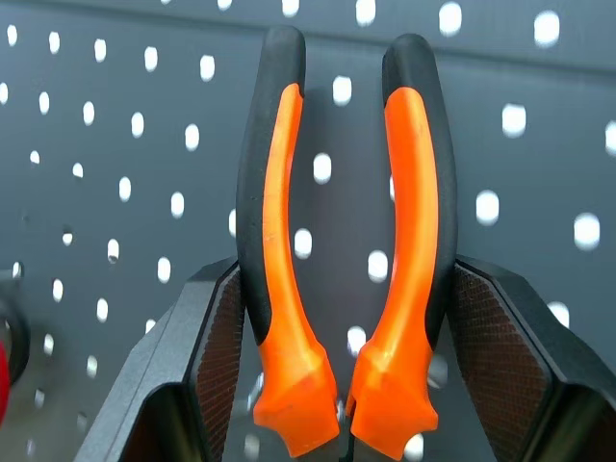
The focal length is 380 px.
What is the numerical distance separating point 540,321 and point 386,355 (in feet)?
0.096

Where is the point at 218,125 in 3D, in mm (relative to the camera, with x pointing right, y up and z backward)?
(-27, 34, -122)

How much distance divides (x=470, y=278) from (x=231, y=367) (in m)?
0.054

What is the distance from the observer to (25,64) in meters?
0.148

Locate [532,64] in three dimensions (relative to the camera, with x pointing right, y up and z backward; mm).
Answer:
(61, 45, -100)

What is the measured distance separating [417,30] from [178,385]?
10.9cm

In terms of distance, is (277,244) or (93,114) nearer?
(277,244)

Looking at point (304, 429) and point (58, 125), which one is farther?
point (58, 125)

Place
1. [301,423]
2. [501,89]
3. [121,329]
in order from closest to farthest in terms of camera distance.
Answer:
[301,423] < [501,89] < [121,329]

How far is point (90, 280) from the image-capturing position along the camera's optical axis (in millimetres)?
136

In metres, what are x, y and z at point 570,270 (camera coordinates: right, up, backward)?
(0.069, -0.010, -0.097)

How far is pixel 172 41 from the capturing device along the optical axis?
0.128 m

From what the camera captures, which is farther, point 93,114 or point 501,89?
point 93,114

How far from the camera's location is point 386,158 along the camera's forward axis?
11.0 cm

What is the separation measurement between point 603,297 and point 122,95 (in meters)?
0.159

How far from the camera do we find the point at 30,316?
146mm

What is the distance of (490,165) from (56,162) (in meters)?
0.150

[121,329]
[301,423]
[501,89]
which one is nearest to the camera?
[301,423]

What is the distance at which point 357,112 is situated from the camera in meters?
0.113

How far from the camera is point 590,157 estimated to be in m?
0.096

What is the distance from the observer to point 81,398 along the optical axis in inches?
5.46

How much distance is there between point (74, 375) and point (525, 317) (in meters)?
0.149

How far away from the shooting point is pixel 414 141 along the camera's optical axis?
0.086 m
